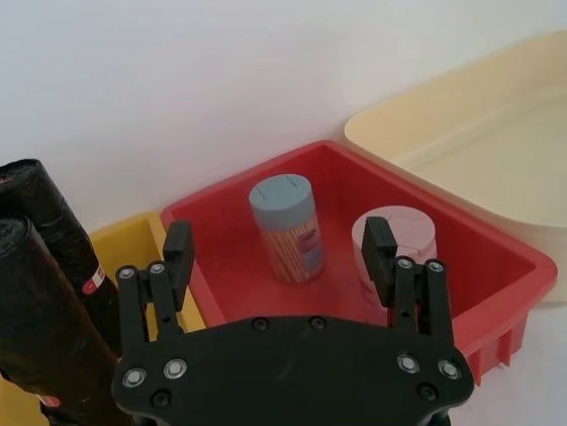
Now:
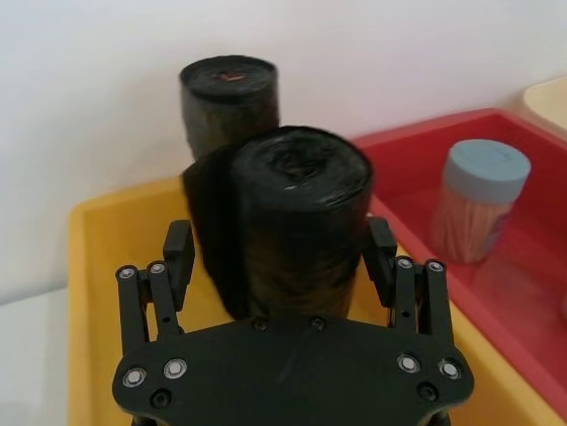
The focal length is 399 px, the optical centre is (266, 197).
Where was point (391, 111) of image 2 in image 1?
[218, 165]
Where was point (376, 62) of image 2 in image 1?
[182, 131]
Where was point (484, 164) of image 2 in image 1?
[275, 197]
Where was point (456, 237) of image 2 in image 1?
[281, 262]
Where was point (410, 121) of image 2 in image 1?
[243, 169]
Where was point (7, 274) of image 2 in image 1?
out of view
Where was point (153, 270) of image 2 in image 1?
on the gripper
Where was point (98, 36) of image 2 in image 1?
out of view
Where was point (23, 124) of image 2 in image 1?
out of view
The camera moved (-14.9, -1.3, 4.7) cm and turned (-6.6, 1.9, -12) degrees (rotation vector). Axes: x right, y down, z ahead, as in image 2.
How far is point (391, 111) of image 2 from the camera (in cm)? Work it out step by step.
Same point in image 1: (218, 165)
Lens distortion: small
With the camera's turn undone = (218, 165) rotated by (6.6, -1.9, 12) degrees = (216, 107)
Shift in x = 216 - 391 = -175 px
Pixels from centre = 216 - 266 = -50 px
Depth = (focal length × move right - pixels from centre × move ahead) / shift = (399 × (-14.9) - (-50) × 4.7) / (-175) = (-5945.1 - (-235)) / (-175) = -5710.1 / (-175) = 32.6 cm
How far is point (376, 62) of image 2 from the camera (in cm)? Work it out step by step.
Same point in image 1: (182, 131)
Lens distortion: small
With the camera's turn undone = (182, 131) rotated by (6.6, -1.9, 12) degrees = (187, 64)
Shift in x = 187 - 376 = -189 px
Pixels from centre = 187 - 266 = -79 px
Depth = (focal length × move right - pixels from centre × move ahead) / shift = (399 × (-14.9) - (-79) × 4.7) / (-189) = (-5945.1 - (-371.3)) / (-189) = -5573.8 / (-189) = 29.5 cm
